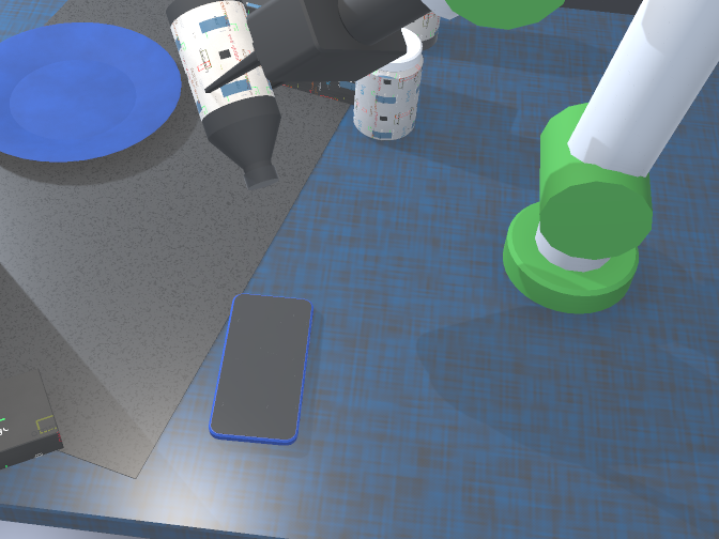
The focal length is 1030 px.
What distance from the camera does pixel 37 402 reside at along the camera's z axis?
87.7cm

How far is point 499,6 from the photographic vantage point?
742 mm

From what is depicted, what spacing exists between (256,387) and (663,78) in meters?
0.433

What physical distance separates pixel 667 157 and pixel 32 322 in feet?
2.324

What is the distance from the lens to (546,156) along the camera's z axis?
96.2 centimetres

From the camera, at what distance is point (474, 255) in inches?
41.62

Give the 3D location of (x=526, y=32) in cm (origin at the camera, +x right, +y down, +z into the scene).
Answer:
(21.2, -30.0, 131.4)

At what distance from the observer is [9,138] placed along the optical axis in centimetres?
110.8

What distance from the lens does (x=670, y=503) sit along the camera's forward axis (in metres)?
0.883

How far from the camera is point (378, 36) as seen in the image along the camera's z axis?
82.9 cm

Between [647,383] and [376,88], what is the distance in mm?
414

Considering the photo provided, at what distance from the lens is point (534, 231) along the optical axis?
40.77 inches

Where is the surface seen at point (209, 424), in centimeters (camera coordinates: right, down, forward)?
(-13.0, 13.4, 89.6)

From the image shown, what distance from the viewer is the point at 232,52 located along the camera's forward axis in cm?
90.8

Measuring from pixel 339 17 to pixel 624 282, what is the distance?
1.270ft

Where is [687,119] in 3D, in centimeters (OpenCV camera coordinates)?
(38.5, -17.7, 122.0)
